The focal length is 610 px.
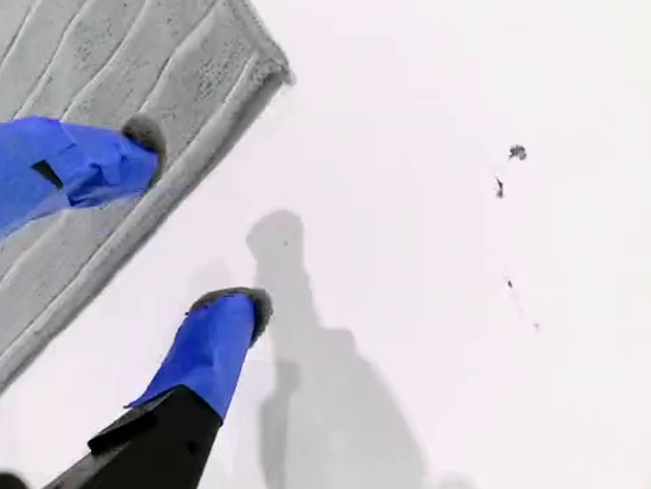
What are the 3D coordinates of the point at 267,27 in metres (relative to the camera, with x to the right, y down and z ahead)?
(-0.017, -0.063, 0.178)

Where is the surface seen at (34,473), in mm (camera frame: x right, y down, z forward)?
(-111, 88, 233)

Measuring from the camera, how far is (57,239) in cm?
22.1

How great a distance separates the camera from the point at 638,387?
135 millimetres

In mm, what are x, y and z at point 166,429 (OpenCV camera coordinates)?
(-24, 28, 93)

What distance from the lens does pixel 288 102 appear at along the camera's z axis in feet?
0.582

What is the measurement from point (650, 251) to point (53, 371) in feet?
0.652

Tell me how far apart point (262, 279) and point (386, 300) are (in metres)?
0.040

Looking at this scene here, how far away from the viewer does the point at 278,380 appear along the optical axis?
178 mm

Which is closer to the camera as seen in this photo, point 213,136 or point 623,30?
point 623,30

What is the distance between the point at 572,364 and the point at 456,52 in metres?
0.078

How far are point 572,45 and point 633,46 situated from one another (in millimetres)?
12

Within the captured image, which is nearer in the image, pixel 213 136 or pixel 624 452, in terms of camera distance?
pixel 624 452

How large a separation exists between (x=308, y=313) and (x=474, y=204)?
2.17 inches

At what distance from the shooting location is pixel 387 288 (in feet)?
0.535

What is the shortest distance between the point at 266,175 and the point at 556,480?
108 mm

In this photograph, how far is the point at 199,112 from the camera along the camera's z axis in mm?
190

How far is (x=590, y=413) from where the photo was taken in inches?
5.48

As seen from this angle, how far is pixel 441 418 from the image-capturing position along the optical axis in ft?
0.507

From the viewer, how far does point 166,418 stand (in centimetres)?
9.4
